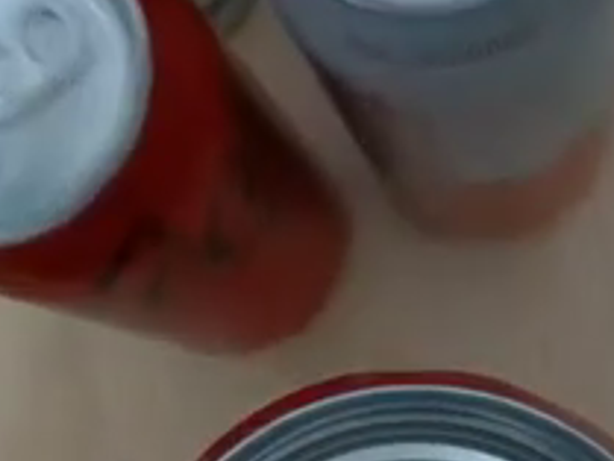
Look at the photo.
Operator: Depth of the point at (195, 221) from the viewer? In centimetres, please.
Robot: 17.6 centimeters
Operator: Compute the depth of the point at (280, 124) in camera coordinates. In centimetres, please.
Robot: 22.0 centimeters
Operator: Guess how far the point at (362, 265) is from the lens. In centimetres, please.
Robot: 26.9 centimeters
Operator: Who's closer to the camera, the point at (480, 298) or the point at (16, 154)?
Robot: the point at (16, 154)
